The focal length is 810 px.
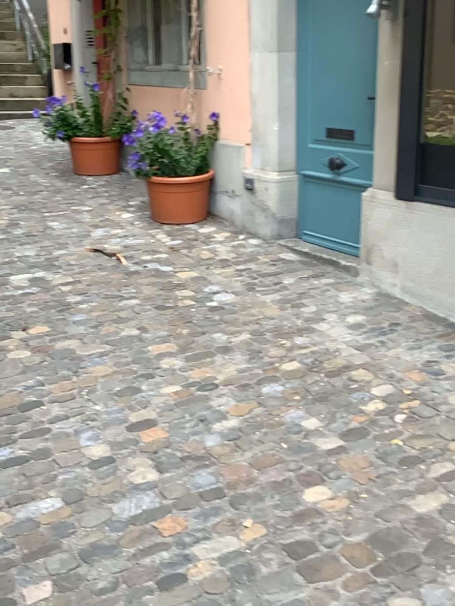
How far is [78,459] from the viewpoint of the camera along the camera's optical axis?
293cm

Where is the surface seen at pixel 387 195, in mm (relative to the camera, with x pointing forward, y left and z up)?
(4472, -891, 598)

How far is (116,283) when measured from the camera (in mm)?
4717

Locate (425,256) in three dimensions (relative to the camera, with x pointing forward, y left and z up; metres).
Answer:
(4.29, -1.06, 0.25)

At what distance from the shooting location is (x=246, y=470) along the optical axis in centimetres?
285

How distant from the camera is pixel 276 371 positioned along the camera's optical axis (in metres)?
3.59

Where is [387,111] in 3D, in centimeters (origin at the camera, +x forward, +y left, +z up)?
(440, -88, 105)

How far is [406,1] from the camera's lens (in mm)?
4159

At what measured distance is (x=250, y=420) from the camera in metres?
3.18

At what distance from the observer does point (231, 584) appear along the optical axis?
2.29 m

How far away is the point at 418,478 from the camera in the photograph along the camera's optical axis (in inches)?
109

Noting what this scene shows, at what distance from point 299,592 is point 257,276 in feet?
9.23

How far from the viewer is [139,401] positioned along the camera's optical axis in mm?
3335

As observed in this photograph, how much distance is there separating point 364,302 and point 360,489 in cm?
183
